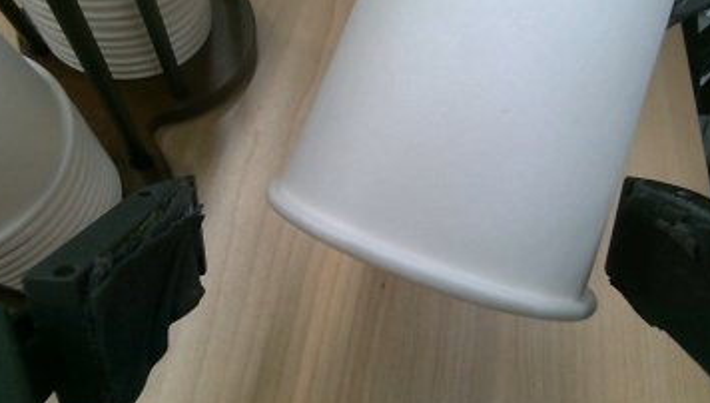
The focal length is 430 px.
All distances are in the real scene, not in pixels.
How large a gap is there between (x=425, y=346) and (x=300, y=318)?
5.4 centimetres

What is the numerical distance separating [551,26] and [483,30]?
0.034 ft

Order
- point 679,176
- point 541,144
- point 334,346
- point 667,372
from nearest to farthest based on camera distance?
point 541,144
point 334,346
point 667,372
point 679,176

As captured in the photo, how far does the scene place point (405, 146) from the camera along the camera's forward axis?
0.071m

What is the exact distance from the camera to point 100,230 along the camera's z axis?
0.219 feet

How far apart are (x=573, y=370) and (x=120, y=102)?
0.211 metres

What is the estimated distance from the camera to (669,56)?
11.30 inches

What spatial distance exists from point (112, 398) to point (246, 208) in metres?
0.134

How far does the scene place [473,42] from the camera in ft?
0.226

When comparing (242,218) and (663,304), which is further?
(242,218)

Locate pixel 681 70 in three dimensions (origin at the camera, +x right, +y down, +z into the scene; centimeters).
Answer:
(21.9, -8.8, 28.2)

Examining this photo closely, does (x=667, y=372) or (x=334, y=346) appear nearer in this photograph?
(x=334, y=346)

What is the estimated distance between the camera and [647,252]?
0.080 m

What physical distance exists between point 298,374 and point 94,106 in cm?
14.3

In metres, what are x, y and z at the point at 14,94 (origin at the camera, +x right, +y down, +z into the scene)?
(-0.086, -0.027, 0.109)

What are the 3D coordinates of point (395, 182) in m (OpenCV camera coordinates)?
(0.007, -0.003, 0.071)

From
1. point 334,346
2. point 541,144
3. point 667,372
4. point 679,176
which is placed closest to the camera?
point 541,144

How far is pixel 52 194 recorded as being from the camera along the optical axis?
12.6cm

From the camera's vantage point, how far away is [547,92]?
0.067 meters

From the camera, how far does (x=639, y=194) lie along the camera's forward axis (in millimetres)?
80

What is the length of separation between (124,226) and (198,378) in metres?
0.117

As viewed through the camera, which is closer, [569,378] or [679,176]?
[569,378]

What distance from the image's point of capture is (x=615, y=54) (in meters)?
0.069
